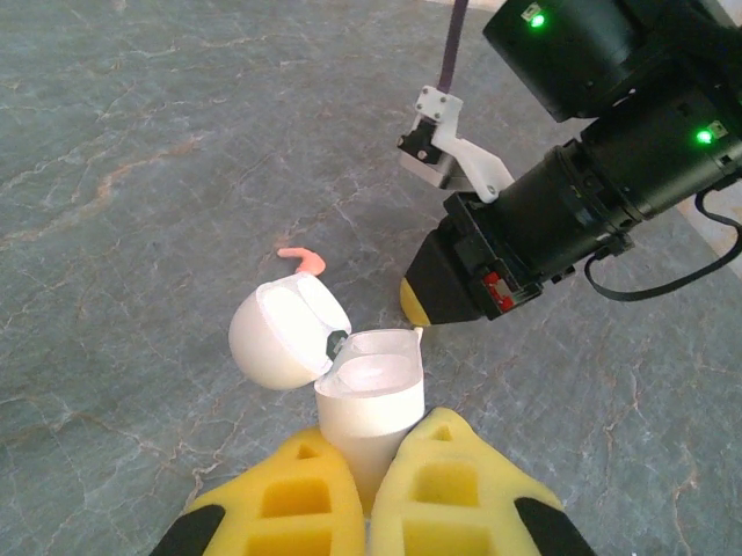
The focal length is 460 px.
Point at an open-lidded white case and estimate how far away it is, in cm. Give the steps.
Position in the image: (292, 341)
Endpoints: (267, 282), (403, 436)
Apparent size = √((403 − 267)² + (436 − 282)²) = 205 px
Physical size ≈ 3.9 cm
Depth = focal length × physical size / apparent size = 460 × 3.9 / 205 = 8.8 cm
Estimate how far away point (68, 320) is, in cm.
23.3
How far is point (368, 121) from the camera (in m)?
0.428
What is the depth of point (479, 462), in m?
0.069
